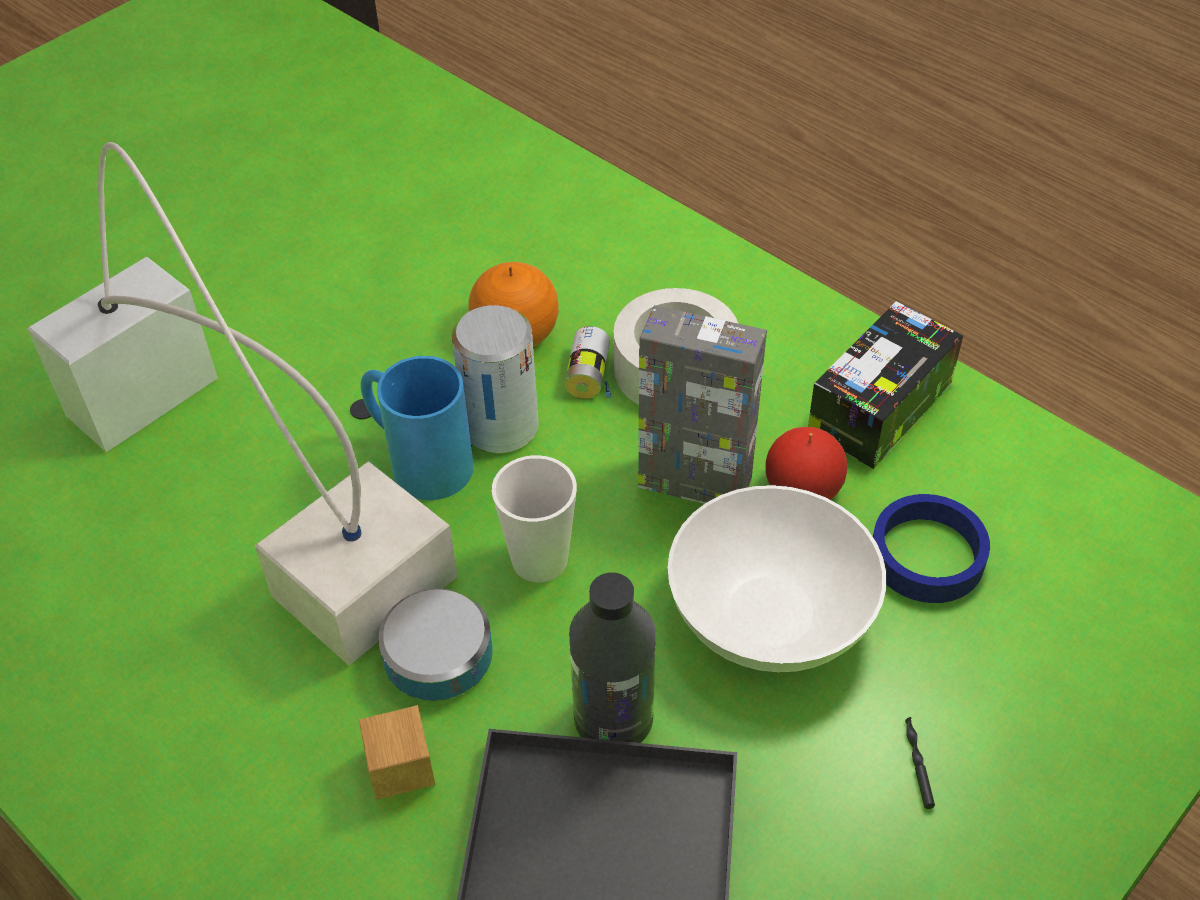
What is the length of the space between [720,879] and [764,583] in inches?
9.96

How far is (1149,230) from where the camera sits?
7.956 feet

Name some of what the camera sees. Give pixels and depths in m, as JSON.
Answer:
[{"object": "box", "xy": [698, 404], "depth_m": 1.122}]

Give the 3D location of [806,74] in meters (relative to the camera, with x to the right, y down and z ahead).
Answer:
(0.392, -0.713, 2.727)

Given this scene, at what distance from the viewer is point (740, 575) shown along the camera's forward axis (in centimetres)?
115.8

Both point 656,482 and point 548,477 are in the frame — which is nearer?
point 548,477

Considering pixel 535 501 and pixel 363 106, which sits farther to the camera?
pixel 363 106

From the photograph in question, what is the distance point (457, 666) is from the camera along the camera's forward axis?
1.072 metres

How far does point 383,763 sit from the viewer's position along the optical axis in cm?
101.1

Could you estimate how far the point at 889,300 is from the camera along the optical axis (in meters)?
2.325

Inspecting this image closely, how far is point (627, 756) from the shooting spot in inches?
41.61

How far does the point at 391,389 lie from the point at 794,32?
1.884 meters

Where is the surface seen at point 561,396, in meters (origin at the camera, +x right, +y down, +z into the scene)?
(-0.035, -0.048, 1.295)

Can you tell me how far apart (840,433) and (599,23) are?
1.827 metres

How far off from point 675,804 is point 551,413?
15.48 inches

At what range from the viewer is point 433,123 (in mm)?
1559

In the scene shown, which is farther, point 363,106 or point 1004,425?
point 363,106

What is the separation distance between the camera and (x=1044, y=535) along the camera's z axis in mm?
1186
